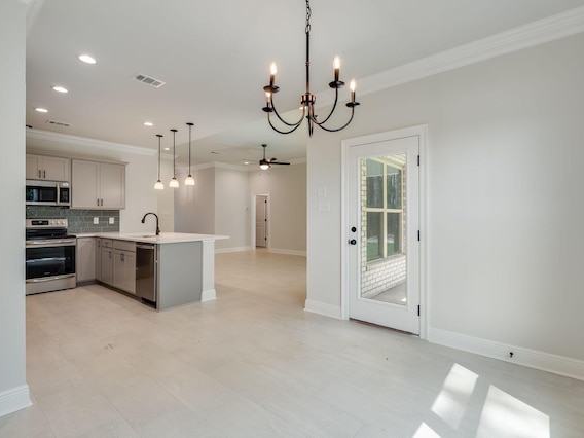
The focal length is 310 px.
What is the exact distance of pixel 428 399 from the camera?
6.75 feet

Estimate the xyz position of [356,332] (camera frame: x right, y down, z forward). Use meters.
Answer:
(0.68, 1.20, 3.27)

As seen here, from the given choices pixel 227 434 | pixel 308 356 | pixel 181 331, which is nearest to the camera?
pixel 227 434

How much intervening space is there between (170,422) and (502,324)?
264 centimetres

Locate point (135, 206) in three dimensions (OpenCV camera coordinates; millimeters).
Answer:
(-3236, -266, 6628)

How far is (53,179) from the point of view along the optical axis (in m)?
5.40

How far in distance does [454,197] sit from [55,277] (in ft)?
19.5

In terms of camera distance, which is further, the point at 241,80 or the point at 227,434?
the point at 241,80

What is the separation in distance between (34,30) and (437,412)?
4101 millimetres

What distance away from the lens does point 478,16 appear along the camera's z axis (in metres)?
2.28

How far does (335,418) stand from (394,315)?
1.63 m

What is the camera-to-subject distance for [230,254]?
9757 millimetres

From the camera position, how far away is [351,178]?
11.8ft

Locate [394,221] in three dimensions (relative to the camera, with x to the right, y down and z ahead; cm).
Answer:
(111, 3, 332)

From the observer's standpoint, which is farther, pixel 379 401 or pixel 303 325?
pixel 303 325

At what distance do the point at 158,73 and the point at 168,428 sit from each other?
3170 mm

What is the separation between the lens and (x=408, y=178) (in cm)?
314

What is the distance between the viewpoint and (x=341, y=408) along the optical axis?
199cm

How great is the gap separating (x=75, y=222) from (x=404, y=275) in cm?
583

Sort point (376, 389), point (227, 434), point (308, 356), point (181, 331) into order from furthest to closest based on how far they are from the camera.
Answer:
point (181, 331), point (308, 356), point (376, 389), point (227, 434)

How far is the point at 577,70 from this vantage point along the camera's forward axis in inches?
89.4

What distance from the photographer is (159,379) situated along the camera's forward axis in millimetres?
2406

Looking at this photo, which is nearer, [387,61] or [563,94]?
[563,94]
